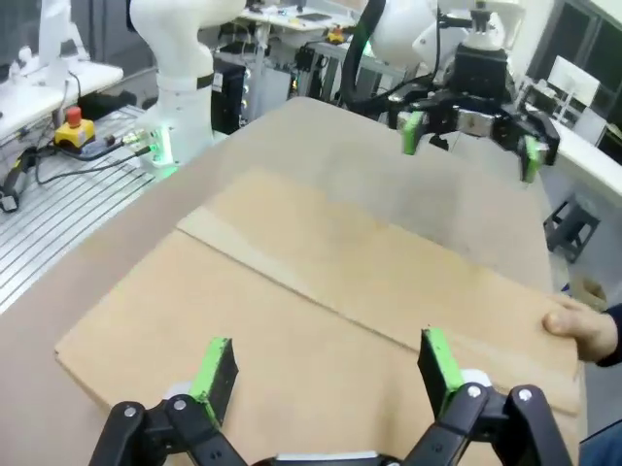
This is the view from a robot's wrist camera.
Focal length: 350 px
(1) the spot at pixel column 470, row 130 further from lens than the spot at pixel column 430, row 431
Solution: yep
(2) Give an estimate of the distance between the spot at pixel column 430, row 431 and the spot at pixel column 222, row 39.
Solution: Around 3172mm.
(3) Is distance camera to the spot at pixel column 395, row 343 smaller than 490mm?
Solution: yep
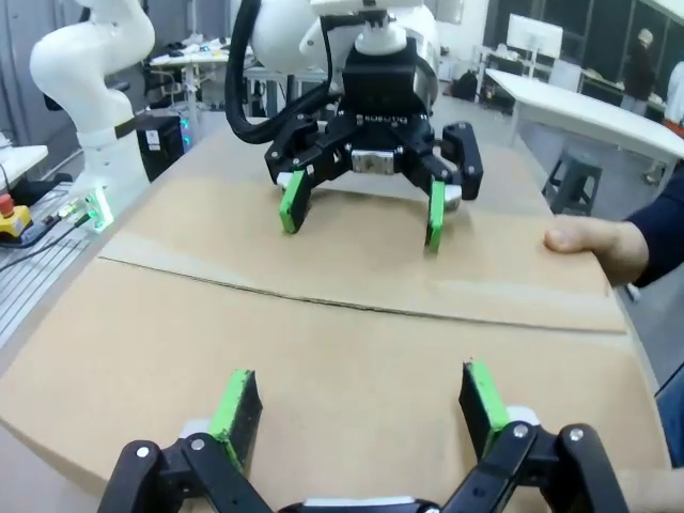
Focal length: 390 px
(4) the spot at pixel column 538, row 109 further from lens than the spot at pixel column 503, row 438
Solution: yep
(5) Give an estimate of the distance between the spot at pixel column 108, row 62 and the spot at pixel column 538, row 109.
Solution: Around 1281mm.
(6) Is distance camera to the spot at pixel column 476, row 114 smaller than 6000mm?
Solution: yep
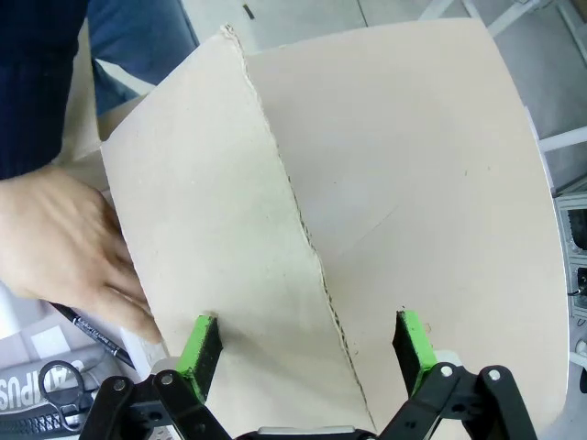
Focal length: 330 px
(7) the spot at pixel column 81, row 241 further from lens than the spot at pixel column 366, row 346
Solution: nope
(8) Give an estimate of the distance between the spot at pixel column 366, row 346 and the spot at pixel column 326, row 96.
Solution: Around 244mm.
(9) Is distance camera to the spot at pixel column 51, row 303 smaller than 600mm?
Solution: yep
